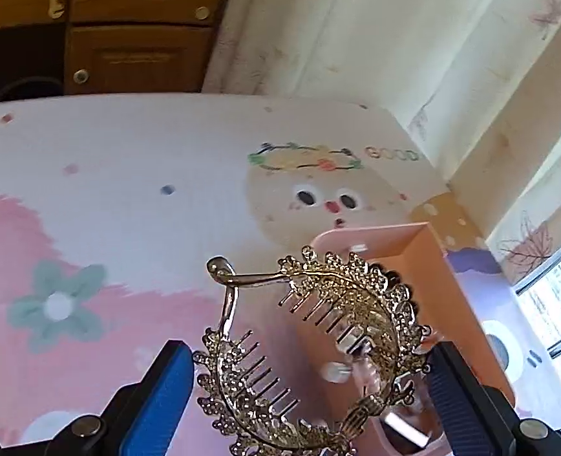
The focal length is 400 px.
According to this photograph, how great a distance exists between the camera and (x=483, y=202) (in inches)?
16.37

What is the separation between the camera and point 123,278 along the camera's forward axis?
266 millimetres

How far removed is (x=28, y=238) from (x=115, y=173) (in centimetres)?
9.7

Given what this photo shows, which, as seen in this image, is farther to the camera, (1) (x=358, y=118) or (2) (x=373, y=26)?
(1) (x=358, y=118)

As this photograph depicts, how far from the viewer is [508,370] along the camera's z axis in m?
0.31

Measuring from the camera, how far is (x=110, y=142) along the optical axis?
34.4 cm

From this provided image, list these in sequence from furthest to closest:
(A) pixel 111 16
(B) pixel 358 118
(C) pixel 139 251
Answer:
(A) pixel 111 16
(B) pixel 358 118
(C) pixel 139 251

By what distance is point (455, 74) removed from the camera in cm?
42.1

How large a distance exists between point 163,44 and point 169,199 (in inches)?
25.64

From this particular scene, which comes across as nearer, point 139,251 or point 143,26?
point 139,251

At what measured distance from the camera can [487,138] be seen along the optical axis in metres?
0.39

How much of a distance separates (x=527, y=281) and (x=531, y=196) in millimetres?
225

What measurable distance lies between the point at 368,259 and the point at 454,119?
229 millimetres

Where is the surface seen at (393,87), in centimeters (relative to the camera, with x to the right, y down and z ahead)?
(15.9, -20.1, 52.6)

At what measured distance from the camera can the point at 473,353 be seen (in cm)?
27.9

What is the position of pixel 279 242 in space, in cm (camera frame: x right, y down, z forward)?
(-0.1, 1.2, 33.1)

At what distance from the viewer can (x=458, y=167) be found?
0.45 metres

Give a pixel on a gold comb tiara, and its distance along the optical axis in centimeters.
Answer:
[307, 377], 26.1 centimeters
